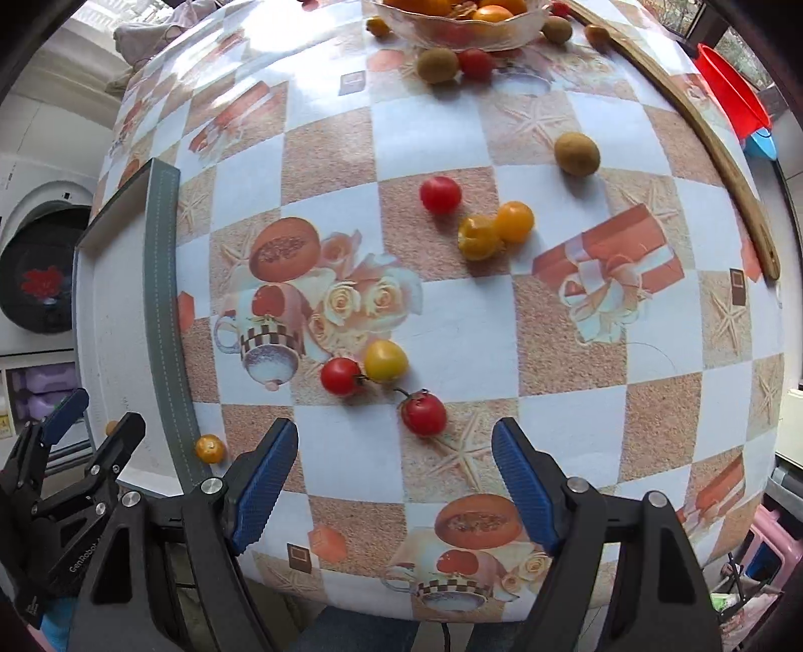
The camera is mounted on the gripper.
Input: Suppose the image were accidentally flipped horizontally. Would the brown kiwi-like fruit located at (x=576, y=152) then show up to the right or left of the yellow tomato located at (x=385, y=360)?
a) right
b) left
Output: b)
Input: If a flashlight at the red stemmed tomato located at (x=424, y=413) were aimed straight at the brown kiwi-like fruit located at (x=576, y=152), which way across the photo would its beam point, left or right?
a) left
b) right
Output: b)
